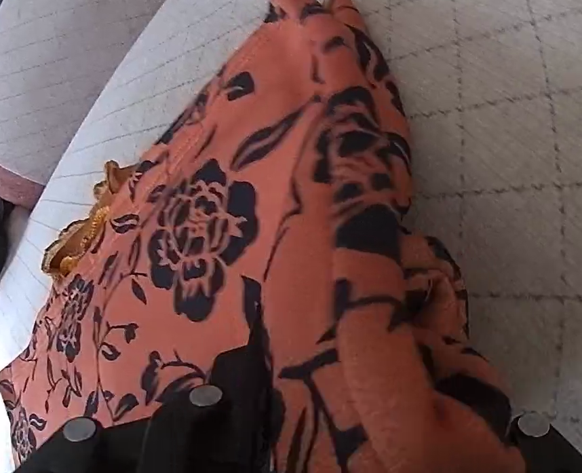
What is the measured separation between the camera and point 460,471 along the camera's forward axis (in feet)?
0.19

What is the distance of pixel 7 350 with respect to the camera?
1.674 ft

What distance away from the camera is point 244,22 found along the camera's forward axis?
273 mm

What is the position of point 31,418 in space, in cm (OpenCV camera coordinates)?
(-24.6, 17.9, 31.5)

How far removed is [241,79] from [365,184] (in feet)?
0.43

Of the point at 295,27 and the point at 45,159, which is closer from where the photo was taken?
the point at 295,27

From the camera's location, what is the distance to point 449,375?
0.253ft

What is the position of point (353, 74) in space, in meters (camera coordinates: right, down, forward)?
(0.023, -0.060, 0.146)

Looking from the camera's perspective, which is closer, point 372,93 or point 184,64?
point 372,93

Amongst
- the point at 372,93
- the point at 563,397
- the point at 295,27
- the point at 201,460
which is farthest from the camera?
the point at 295,27

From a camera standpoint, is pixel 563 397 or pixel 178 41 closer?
pixel 563 397

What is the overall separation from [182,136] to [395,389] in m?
0.22

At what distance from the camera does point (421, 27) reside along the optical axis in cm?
16.8

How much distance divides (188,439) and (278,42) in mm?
183

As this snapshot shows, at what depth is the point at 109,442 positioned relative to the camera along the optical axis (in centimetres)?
7.4

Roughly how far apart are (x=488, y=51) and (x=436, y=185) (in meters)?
0.06

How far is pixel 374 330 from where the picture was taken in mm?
78

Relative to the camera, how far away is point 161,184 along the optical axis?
0.826 feet

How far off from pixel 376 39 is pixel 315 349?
16.0 centimetres

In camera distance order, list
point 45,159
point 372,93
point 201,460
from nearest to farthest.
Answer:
point 201,460 → point 372,93 → point 45,159

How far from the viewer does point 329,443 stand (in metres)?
0.07

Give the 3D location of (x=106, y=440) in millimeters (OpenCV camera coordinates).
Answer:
(-38, 43, 73)
